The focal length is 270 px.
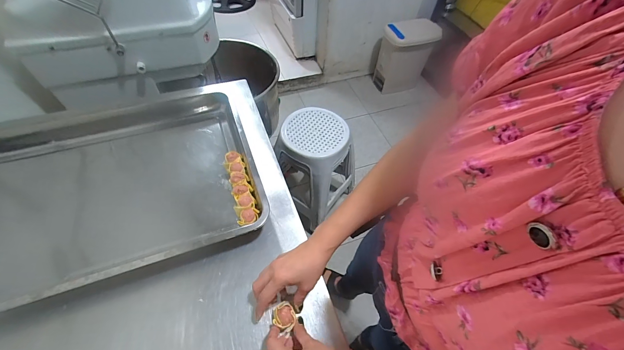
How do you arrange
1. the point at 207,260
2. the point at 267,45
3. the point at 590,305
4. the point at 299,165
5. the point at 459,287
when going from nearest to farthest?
the point at 590,305 < the point at 459,287 < the point at 207,260 < the point at 299,165 < the point at 267,45

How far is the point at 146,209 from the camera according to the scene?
0.51 m

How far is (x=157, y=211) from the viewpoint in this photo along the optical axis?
0.51 m

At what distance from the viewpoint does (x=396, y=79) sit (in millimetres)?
1855

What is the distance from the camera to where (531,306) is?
0.506 ft

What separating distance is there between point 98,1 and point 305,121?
0.70 metres

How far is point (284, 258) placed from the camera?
0.40 m

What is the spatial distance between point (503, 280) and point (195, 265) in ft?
1.47

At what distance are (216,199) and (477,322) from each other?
470mm

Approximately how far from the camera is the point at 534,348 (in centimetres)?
15.0

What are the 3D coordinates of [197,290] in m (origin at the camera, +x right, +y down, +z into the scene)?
(-0.189, 0.190, 0.445)

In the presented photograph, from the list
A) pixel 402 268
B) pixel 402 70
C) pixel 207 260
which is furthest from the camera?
pixel 402 70

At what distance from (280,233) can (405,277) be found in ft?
0.82

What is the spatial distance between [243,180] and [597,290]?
49.2 centimetres

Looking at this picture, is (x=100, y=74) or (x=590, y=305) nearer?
(x=590, y=305)

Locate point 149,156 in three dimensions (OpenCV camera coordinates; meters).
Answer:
(-0.350, -0.041, 0.583)

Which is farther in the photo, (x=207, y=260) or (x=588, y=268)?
(x=207, y=260)

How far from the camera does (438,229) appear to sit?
224 millimetres

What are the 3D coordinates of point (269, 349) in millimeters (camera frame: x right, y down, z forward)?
(-56, 230, 357)

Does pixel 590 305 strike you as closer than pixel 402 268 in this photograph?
Yes

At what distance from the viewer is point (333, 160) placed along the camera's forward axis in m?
1.04

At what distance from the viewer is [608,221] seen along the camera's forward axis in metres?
0.13

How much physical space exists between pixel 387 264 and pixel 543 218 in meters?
0.25
